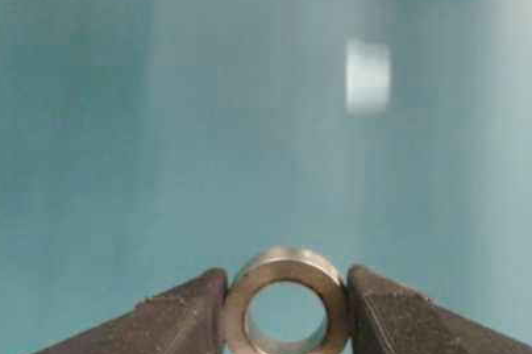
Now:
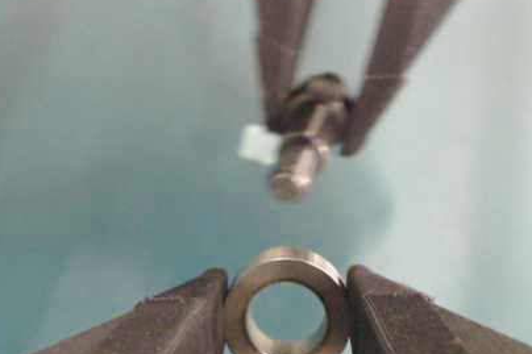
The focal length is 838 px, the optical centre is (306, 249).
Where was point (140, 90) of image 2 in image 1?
out of view
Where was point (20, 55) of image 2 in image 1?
out of view
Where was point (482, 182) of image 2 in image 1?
out of view
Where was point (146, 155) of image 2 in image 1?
out of view
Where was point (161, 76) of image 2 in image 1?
out of view
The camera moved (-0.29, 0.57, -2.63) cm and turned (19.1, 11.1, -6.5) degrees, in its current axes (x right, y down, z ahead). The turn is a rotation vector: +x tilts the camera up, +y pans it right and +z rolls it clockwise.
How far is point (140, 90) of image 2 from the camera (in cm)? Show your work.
In image 1: out of view, so can't triangulate
Estimated depth ≈ 28.7 cm
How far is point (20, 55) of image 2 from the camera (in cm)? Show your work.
In image 1: out of view, so can't triangulate
Estimated depth ≈ 28.1 cm
